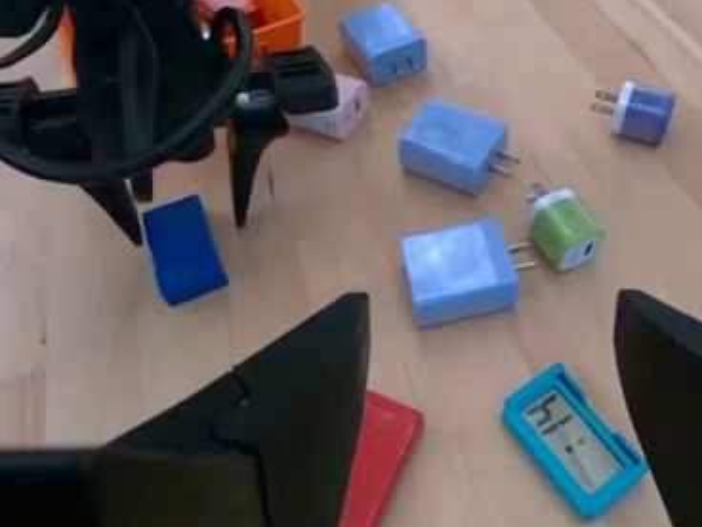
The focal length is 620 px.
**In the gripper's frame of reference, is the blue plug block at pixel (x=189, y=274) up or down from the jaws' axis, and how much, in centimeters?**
For the arm to point straight at the blue plug block at pixel (x=189, y=274), its up/down shift in the end effector's frame is 9.5 cm down.

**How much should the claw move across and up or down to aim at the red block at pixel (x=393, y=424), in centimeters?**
It needs 3.2 cm to the left and 13.5 cm down.

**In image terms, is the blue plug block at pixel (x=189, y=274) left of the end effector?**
yep

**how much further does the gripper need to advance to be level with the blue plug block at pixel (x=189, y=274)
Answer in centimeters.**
21.0 cm along the approach axis.

